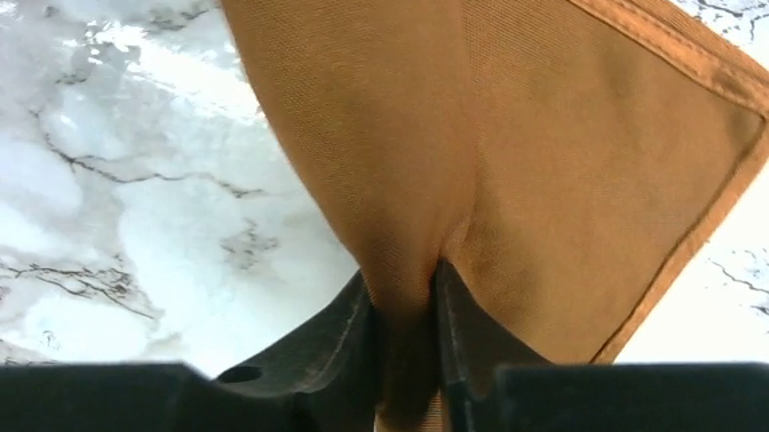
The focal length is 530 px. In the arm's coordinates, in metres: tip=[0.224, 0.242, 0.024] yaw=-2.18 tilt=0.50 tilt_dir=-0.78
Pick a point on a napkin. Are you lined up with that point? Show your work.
Napkin: pixel (601, 151)
Spot straight below the gripper: (409, 275)
Error right in the picture ≈ 0.057 m
Error up in the picture ≈ 0.032 m
Picture right, in the arm's axes = (cos(yaw), sin(yaw)) = (cos(-2.18), sin(-2.18)) = (-0.572, -0.820)
Picture up, in the arm's axes = (-sin(yaw), cos(yaw)) = (0.820, -0.572)
Move = error right * picture right + error up * picture up = 0.057 * (-0.572, -0.820) + 0.032 * (0.820, -0.572) = (-0.006, -0.065) m
New position = tip + move = (0.224, 0.242) + (-0.006, -0.065) = (0.218, 0.177) m
Distance to move = sqrt((-0.006)^2 + (-0.065)^2) = 0.065 m
Lined up (within 0.02 m)? 0.065 >= 0.02, so no
